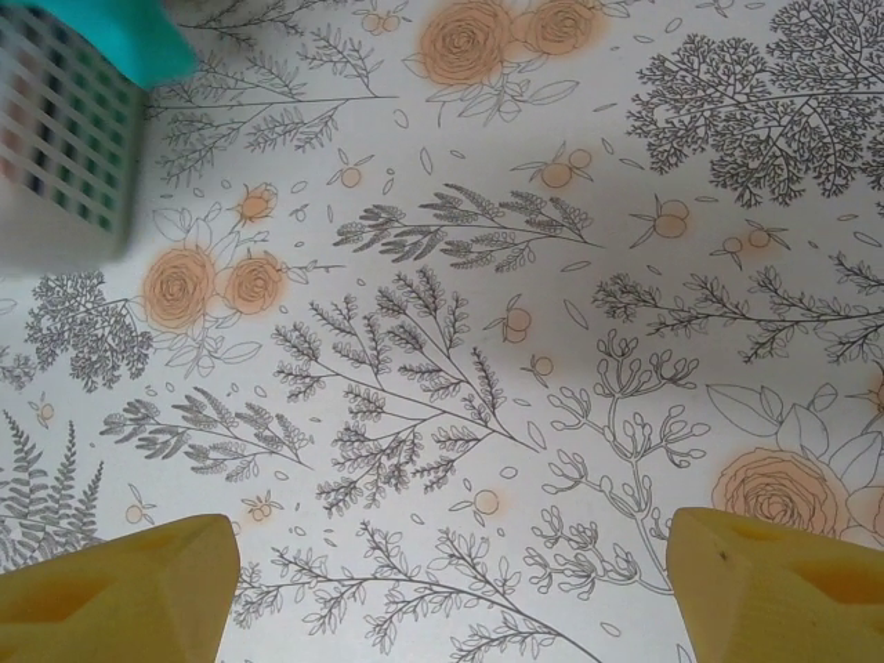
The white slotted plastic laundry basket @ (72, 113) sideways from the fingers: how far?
Roughly 0.164 meters to the left for the white slotted plastic laundry basket @ (72, 113).

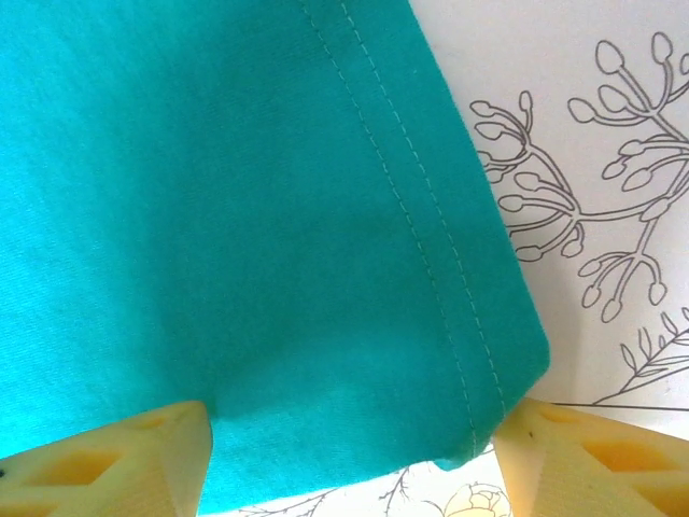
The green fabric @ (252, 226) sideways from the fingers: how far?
Roughly 0.021 meters to the left for the green fabric @ (252, 226).

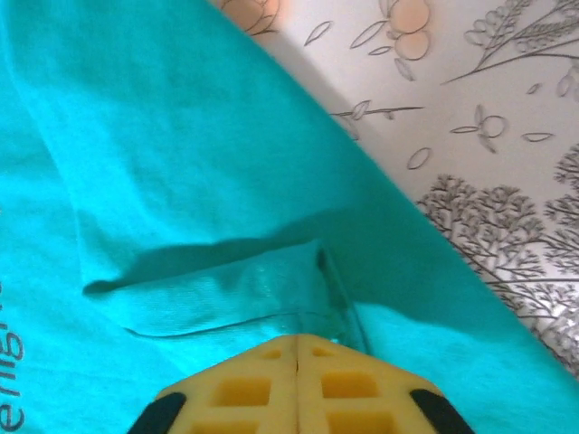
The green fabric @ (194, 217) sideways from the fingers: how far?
Roughly 0.033 meters to the left for the green fabric @ (194, 217).

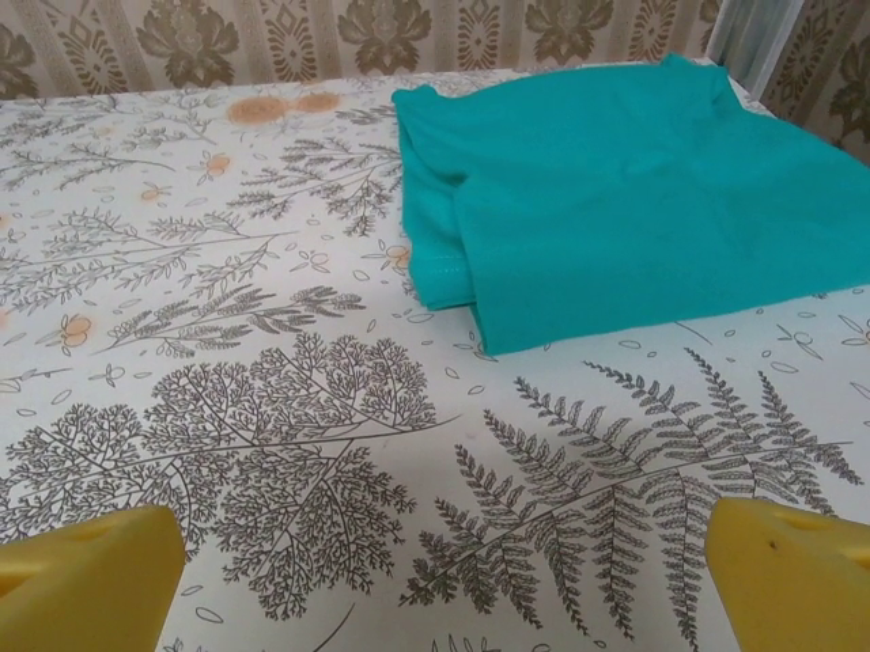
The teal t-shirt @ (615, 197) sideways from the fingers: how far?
Roughly 0.079 meters to the right for the teal t-shirt @ (615, 197).

